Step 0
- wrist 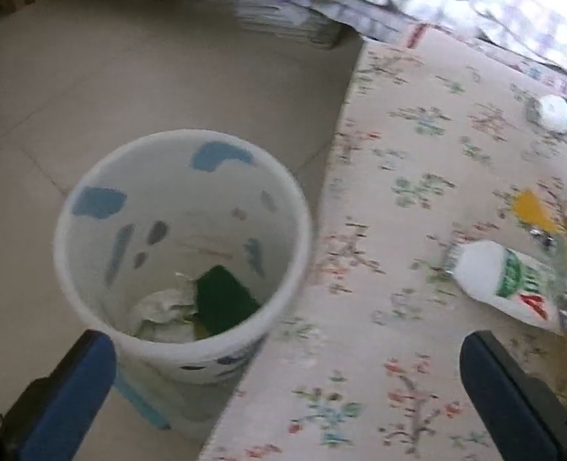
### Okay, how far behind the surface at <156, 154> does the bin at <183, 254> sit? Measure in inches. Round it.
4

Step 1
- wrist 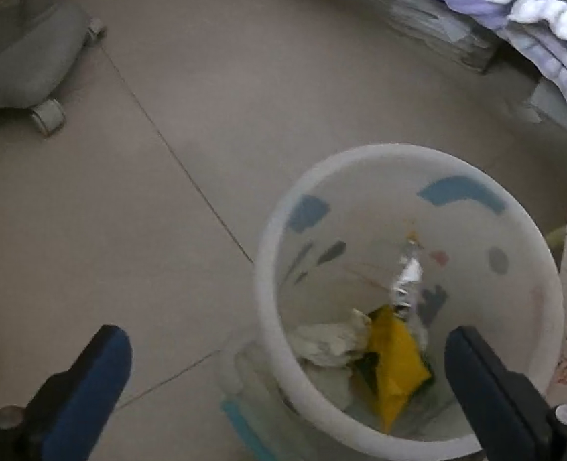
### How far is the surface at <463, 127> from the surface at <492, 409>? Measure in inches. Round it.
30

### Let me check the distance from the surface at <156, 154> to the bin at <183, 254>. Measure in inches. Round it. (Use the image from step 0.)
6

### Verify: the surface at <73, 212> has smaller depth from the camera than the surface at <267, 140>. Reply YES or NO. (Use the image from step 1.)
YES

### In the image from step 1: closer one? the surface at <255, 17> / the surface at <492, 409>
surface at <492, 409>

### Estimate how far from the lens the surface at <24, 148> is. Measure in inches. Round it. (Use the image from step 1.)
24

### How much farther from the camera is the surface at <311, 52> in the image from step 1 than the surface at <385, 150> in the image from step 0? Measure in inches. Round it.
19

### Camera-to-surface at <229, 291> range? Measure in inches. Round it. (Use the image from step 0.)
16

